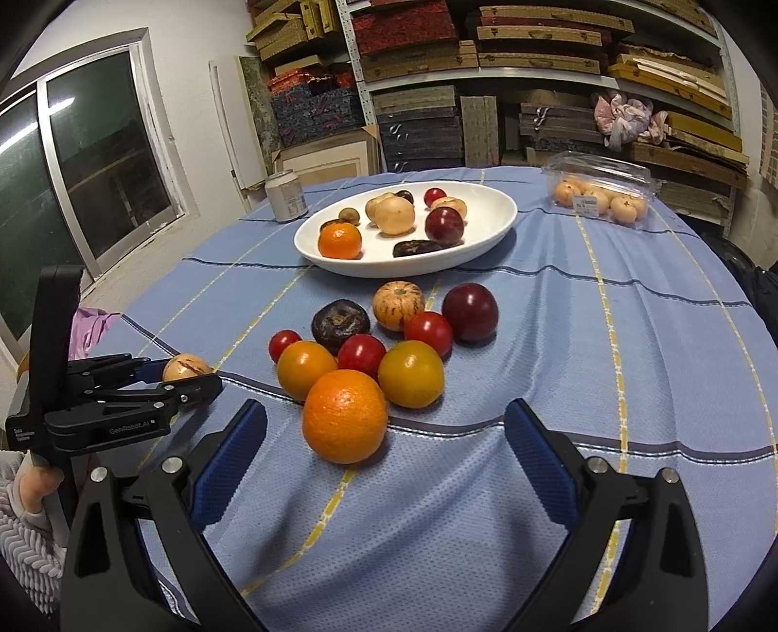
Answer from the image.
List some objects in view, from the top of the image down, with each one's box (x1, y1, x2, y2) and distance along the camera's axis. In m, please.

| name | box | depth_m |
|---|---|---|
| clear plastic fruit container | [542, 152, 655, 226] | 0.295 |
| silver can | [265, 170, 307, 223] | 0.474 |
| white oval plate | [294, 181, 517, 278] | 0.328 |
| red cherry tomato | [424, 188, 446, 208] | 0.376 |
| orange fruit | [318, 222, 362, 259] | 0.288 |
| dark wrinkled fruit | [393, 240, 442, 258] | 0.249 |
| dark wrinkled fruit | [311, 299, 370, 355] | 0.215 |
| red cherry tomato | [405, 311, 453, 357] | 0.185 |
| red cherry tomato | [268, 330, 302, 364] | 0.207 |
| red cherry tomato | [337, 334, 386, 379] | 0.178 |
| orange fruit | [276, 340, 337, 401] | 0.172 |
| yellow tomato | [378, 340, 444, 409] | 0.155 |
| orange fruit | [302, 369, 388, 464] | 0.128 |

